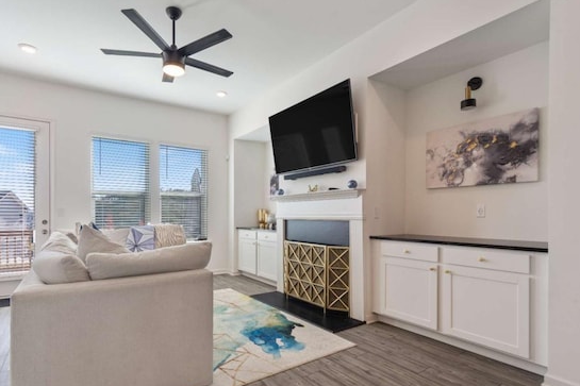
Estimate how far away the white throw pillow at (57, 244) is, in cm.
212.3
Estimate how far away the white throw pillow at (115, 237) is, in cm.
376.4
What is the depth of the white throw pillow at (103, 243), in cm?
186.2
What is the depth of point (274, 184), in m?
5.246
